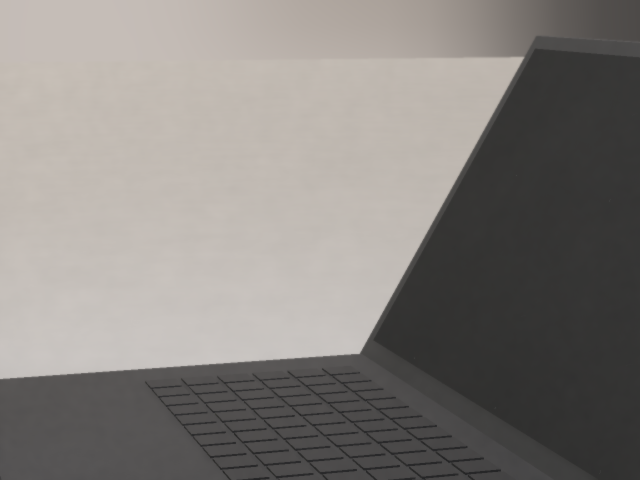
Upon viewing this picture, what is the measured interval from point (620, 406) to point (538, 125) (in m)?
0.238

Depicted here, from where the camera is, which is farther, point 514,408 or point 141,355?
point 141,355

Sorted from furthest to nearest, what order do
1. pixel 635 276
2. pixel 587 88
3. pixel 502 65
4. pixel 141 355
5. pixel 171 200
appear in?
pixel 502 65 > pixel 171 200 > pixel 141 355 > pixel 587 88 > pixel 635 276

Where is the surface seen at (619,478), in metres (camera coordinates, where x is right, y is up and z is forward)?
(0.116, -0.092, 0.659)

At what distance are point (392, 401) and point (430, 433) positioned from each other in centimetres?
6.2

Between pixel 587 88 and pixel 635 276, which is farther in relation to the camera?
pixel 587 88

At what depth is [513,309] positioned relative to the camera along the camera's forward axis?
80.7 centimetres

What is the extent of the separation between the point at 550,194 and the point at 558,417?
0.149 meters

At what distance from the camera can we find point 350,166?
6.639 feet

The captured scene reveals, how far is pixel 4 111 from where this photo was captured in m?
2.945

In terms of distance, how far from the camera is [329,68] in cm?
438.2

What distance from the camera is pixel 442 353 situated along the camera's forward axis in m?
0.851

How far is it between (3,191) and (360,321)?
0.797 metres

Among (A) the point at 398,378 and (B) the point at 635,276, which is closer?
(B) the point at 635,276

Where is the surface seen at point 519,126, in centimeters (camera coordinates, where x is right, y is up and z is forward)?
(10.6, 6.0, 90.6)

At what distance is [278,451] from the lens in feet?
2.442

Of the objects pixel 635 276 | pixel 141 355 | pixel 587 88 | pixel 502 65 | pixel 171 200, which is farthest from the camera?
pixel 502 65

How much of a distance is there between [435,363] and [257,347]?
0.190m

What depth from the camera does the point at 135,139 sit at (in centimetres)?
239.5

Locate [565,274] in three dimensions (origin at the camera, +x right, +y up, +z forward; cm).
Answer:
(11.2, -1.6, 77.9)

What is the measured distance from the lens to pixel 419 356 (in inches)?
34.37

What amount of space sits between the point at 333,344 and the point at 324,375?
0.137m

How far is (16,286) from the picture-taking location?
1.228 metres
